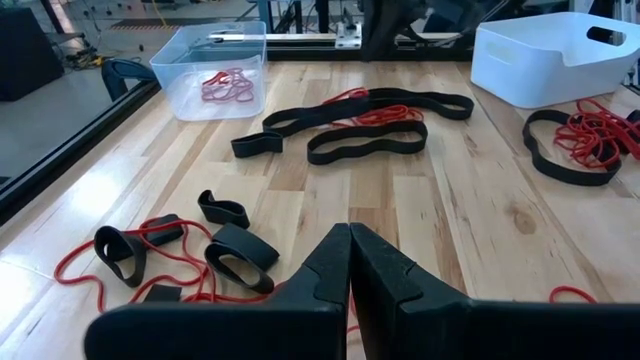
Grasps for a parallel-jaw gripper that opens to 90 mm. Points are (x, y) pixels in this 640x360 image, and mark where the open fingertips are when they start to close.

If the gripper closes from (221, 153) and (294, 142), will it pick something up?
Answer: Yes

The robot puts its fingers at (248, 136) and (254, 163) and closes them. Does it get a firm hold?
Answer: Yes

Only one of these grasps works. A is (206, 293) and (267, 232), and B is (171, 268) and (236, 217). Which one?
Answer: A

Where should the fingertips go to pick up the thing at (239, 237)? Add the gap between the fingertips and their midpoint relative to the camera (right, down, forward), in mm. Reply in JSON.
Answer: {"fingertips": [[214, 294], [268, 235]], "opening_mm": 62, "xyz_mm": [-61, 62, 250]}

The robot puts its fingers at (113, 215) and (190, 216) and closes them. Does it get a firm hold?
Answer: No

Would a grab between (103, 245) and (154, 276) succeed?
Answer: Yes

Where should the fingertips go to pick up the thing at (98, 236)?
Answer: [[91, 250], [179, 246]]

